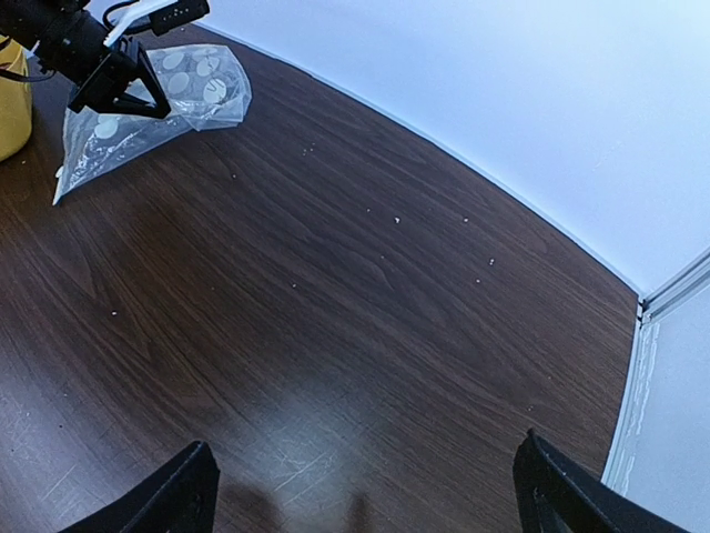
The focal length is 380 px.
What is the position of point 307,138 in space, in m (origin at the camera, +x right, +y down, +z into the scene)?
(-0.064, -0.154, 0.442)

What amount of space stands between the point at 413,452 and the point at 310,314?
0.141 m

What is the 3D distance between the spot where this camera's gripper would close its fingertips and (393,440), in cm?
19.5

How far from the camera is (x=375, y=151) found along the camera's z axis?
0.455 m

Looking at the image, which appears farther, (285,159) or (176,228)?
(285,159)

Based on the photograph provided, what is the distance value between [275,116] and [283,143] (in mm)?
60

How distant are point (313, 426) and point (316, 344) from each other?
0.068 metres

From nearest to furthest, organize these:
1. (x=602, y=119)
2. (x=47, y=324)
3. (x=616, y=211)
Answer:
(x=47, y=324) → (x=602, y=119) → (x=616, y=211)

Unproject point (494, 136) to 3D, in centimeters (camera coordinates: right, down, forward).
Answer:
(18.0, -17.2, 46.6)

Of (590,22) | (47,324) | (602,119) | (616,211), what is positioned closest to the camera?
(47,324)

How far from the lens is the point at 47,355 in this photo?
0.233 meters

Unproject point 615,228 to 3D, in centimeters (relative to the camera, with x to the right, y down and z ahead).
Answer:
(34.6, -4.9, 43.0)

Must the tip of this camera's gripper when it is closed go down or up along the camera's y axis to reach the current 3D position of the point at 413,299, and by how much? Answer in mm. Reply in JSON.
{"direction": "up", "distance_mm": 22}

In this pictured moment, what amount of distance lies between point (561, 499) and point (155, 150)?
1.527 ft

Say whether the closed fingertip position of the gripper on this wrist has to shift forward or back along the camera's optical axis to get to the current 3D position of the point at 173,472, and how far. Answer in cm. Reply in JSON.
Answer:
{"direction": "back", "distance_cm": 1.9}

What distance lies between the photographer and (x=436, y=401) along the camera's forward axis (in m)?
0.293

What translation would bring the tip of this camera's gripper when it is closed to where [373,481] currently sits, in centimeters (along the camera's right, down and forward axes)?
(0.8, 10.6, 15.5)

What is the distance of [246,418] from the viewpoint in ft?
0.833

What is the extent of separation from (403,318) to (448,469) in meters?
0.136

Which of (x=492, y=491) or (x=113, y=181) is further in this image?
(x=113, y=181)

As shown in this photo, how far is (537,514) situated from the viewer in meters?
0.075

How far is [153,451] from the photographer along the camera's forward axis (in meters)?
0.222

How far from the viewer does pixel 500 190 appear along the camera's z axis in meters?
0.469

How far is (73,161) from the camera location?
1.039 ft

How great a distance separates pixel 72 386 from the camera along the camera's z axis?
22.8 cm

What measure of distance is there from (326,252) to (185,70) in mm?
280

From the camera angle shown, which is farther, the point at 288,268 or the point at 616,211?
the point at 616,211
